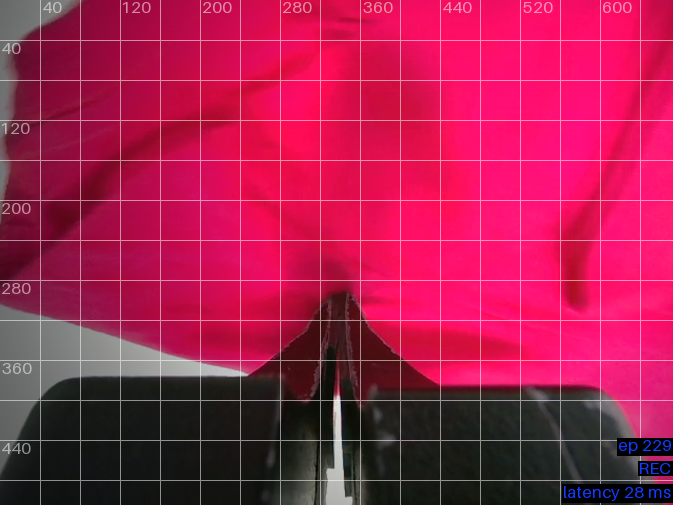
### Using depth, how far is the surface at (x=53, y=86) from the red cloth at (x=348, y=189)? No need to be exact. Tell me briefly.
Close to 0.09 metres.

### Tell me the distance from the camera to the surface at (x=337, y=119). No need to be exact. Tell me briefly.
Looks like 0.12 metres.

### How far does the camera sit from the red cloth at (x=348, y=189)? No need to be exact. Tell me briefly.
Estimated at 0.13 metres.

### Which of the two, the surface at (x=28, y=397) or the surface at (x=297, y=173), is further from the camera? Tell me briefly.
It would be the surface at (x=28, y=397).

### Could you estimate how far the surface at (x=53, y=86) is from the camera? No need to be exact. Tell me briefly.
The depth is 0.11 metres.

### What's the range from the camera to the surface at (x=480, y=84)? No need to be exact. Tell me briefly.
It's 0.12 metres away.

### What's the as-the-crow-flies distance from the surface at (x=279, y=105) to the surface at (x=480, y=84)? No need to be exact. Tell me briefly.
My estimate is 0.06 metres.

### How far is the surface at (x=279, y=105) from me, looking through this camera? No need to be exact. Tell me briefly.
Estimated at 0.12 metres.

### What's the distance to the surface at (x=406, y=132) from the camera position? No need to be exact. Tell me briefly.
Maybe 0.12 metres.

